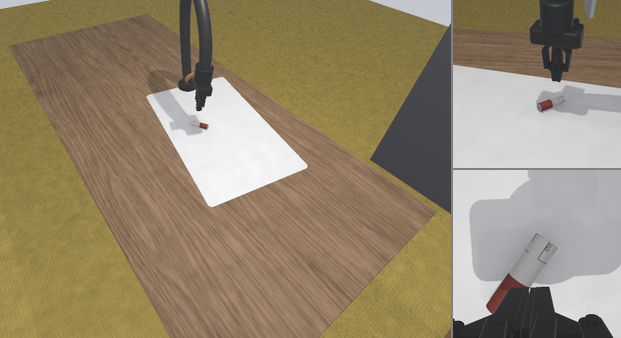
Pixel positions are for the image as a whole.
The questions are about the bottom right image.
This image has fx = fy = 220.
To be level with the battery, the gripper must still advance 0.060 meters.
The lateral offset of the battery from the gripper fingertips is 0.009 meters to the left.
